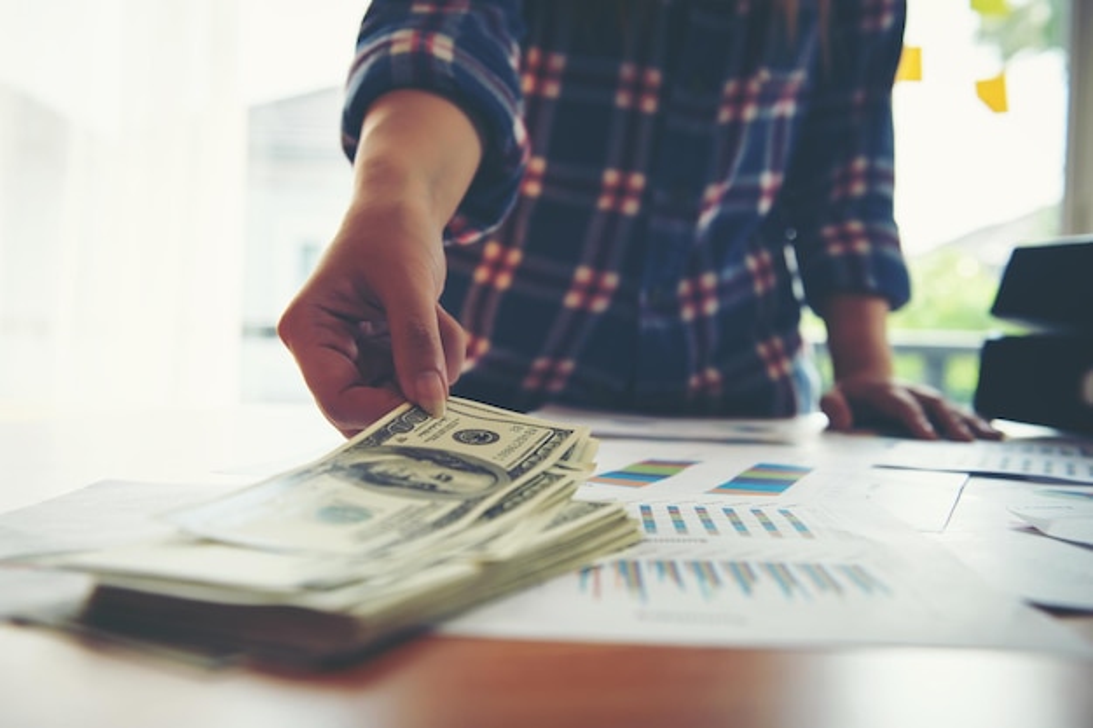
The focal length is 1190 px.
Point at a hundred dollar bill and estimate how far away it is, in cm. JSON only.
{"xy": [393, 482], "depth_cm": 32.2}
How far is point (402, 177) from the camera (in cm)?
42.8
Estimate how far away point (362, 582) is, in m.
0.244
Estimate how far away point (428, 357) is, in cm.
37.6
